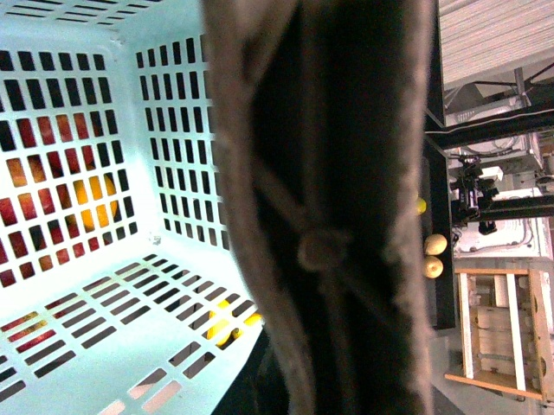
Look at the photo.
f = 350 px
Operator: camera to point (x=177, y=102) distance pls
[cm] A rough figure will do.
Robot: 30 cm
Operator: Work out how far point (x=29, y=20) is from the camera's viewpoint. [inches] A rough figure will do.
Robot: 9 in
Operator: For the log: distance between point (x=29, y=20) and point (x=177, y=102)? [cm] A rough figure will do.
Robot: 11 cm
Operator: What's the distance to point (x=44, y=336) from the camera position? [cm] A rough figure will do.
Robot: 26 cm
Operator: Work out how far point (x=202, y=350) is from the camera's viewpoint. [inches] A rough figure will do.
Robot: 10 in
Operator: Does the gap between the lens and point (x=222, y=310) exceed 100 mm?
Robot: yes
